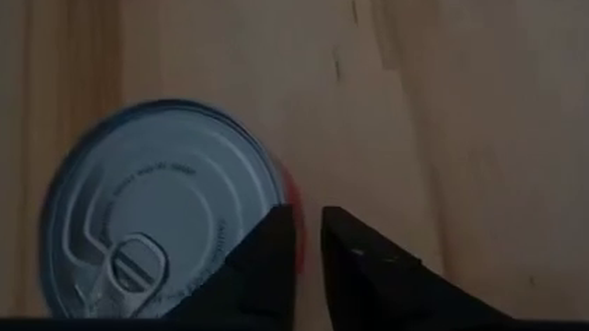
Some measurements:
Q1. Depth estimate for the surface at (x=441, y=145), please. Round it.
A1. 15 centimetres

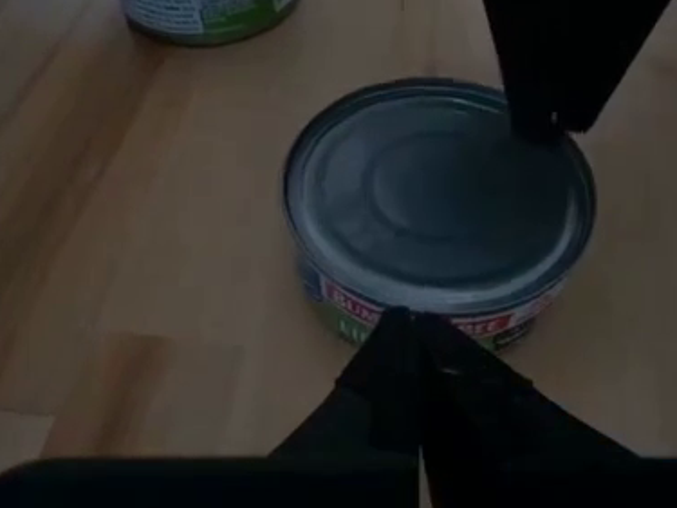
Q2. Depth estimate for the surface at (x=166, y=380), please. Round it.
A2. 16 centimetres

